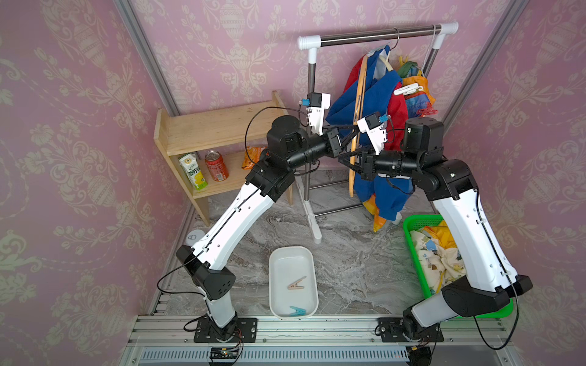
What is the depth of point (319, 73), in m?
0.874
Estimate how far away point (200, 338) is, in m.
0.743
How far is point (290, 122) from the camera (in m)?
0.448
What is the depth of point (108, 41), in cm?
65.8
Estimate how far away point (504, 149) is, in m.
0.756
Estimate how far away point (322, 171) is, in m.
1.229
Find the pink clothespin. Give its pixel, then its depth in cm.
(293, 285), 83.6 cm
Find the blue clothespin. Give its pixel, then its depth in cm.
(298, 312), 78.7 cm
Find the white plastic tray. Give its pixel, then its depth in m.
(293, 281), 0.852 m
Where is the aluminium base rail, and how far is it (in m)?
(309, 341), 0.749 m
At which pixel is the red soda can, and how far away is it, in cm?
(216, 164), 81.9 cm
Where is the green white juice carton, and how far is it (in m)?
(189, 162), 0.772 m
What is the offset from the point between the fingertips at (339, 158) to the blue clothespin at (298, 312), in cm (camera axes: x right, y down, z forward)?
-10.9, 50.8, 18.8
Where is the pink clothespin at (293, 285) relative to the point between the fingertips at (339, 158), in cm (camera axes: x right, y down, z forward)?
-12.6, 43.7, 23.7
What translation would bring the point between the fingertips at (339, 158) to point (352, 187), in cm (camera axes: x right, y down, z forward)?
4.0, 7.5, 3.0
